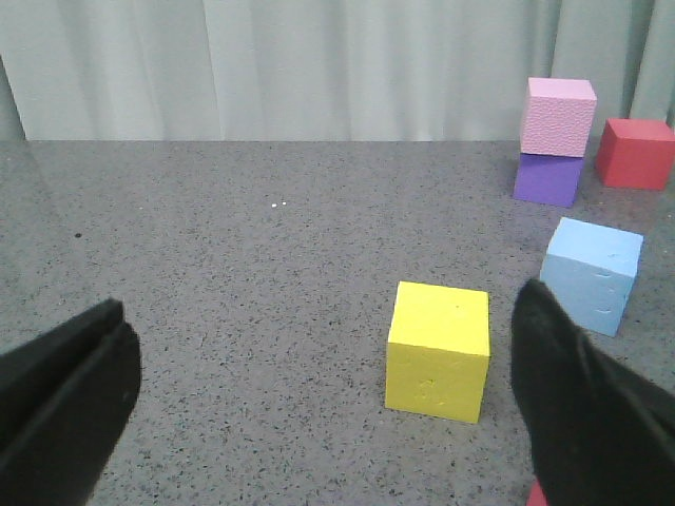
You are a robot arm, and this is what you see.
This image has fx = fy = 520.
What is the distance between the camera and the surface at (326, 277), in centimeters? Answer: About 46.7cm
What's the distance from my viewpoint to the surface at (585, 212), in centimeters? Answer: About 54.7cm
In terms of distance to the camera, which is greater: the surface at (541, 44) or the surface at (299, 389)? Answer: The surface at (541, 44)
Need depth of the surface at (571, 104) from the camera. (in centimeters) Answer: About 49.6cm
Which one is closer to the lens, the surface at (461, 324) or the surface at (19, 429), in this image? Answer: The surface at (19, 429)
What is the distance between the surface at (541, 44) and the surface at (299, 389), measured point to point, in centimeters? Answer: About 52.7cm
